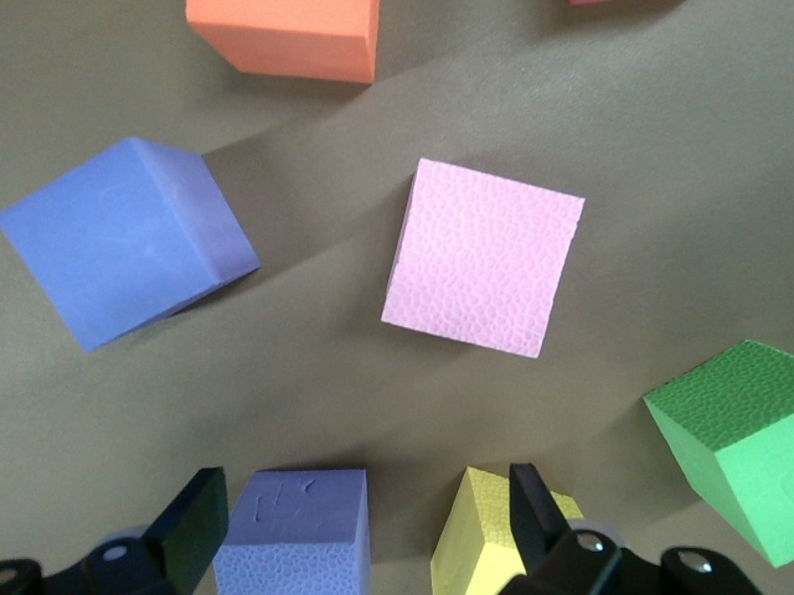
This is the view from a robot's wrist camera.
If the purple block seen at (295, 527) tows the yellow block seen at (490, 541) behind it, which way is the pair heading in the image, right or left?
left
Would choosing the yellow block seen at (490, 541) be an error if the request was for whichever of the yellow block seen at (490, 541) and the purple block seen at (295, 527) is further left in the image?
yes
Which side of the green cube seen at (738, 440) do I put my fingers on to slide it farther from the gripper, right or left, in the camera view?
left
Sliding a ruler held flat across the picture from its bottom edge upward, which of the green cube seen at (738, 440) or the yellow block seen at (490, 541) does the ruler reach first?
the yellow block
